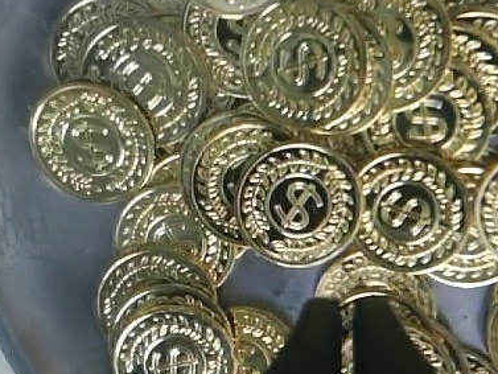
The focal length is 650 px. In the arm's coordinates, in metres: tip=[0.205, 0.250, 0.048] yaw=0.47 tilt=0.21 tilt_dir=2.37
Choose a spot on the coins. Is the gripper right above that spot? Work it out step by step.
Coins: pixel (301, 204)
Going straight down, the gripper lands at: (356, 265)
Gap right in the picture ≈ -0.014 m
Gap up in the picture ≈ 0.017 m
Picture right, in the arm's axes = (cos(yaw), sin(yaw)) = (cos(0.47), sin(0.47)) = (0.892, 0.453)
Picture up, in the arm's axes = (-sin(yaw), cos(yaw)) = (-0.453, 0.892)
Move = gap right × picture right + gap up × picture up = -0.014 × (0.892, 0.453) + 0.017 × (-0.453, 0.892) = (-0.020, 0.009) m
New position = tip + move = (0.205, 0.250) + (-0.020, 0.009) = (0.185, 0.259) m
Distance to move = √((-0.020)² + 0.009²) = 0.022 m
Lined up (within 0.02 m)? 0.022 ≥ 0.02, so no
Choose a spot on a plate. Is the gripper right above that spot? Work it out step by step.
Plate: pixel (27, 257)
Going straight down, the gripper lands at: (356, 265)
Gap right in the picture ≈ -0.087 m
Gap up in the picture ≈ -0.001 m
Picture right, in the arm's axes = (cos(yaw), sin(yaw)) = (cos(0.47), sin(0.47)) = (0.892, 0.453)
Picture up, in the arm's axes = (-sin(yaw), cos(yaw)) = (-0.453, 0.892)
Move = gap right × picture right + gap up × picture up = -0.087 × (0.892, 0.453) + (-0.001) × (-0.453, 0.892) = (-0.077, -0.040) m
New position = tip + move = (0.205, 0.250) + (-0.077, -0.040) = (0.128, 0.210) m
Distance to move = √((-0.077)² + (-0.040)²) = 0.087 m
Lined up (within 0.02 m)? 0.087 ≥ 0.02, so no
